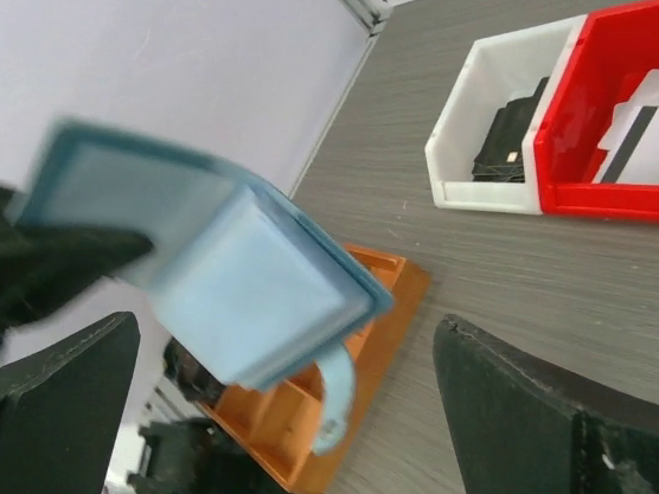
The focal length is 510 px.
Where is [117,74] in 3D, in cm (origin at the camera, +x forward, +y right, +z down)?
(72.4, -30.6, -25.0)

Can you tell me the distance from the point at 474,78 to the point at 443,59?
18.2cm

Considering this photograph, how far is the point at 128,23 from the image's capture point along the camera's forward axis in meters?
0.72

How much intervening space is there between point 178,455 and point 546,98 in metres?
0.48

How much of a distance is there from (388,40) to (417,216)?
38.3 cm

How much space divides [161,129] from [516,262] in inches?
21.65

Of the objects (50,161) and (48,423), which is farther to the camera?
(50,161)

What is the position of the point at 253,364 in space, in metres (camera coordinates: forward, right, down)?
(0.239, -0.036, 0.056)

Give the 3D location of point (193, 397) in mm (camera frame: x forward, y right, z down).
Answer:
(643, -175, 194)

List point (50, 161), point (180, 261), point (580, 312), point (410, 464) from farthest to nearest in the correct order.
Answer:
point (410, 464)
point (580, 312)
point (180, 261)
point (50, 161)

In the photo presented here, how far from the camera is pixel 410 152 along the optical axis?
68.2cm

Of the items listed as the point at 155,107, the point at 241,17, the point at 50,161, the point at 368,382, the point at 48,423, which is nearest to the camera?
the point at 48,423

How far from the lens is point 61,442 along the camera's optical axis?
0.10 meters

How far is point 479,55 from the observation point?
56.5cm

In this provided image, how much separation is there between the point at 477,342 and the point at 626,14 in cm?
45.4

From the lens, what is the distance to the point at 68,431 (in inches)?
3.91

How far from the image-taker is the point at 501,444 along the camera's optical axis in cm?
10.4

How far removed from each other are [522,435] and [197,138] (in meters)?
0.79

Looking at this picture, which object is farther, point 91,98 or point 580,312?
point 91,98

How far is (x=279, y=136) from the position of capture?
904 millimetres

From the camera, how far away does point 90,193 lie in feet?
0.63

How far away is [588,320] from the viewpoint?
42.9 cm

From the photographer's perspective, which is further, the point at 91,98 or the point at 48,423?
the point at 91,98
